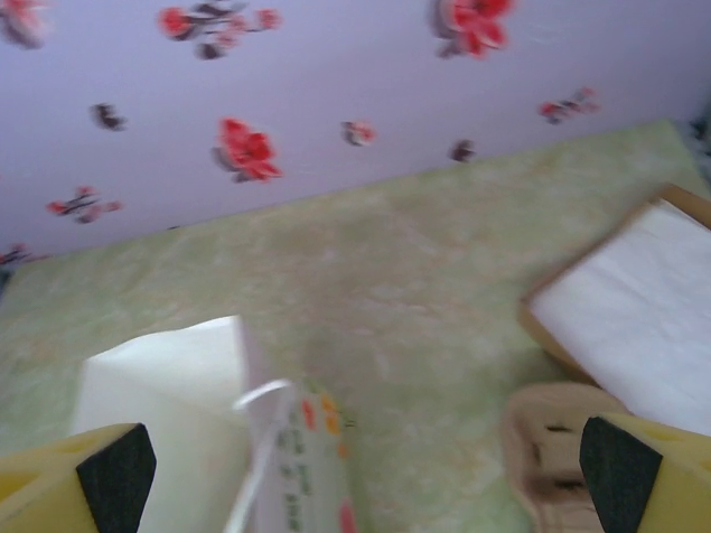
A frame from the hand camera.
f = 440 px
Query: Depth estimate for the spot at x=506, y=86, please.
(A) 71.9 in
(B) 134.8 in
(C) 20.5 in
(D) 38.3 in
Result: (C)
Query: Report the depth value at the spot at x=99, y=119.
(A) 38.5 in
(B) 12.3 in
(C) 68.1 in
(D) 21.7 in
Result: (D)
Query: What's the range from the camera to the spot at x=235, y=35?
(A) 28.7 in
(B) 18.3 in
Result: (B)
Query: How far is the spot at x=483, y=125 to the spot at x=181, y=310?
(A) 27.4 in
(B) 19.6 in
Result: (B)
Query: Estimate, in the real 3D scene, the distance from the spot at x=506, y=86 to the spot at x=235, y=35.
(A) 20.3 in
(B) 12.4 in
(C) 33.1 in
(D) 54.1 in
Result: (B)
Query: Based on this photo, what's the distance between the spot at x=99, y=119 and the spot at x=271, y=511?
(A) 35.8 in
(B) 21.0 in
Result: (B)
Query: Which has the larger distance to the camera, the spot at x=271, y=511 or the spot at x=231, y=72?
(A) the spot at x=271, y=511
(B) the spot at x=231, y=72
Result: (B)
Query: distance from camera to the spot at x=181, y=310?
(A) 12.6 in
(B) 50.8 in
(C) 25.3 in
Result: (C)
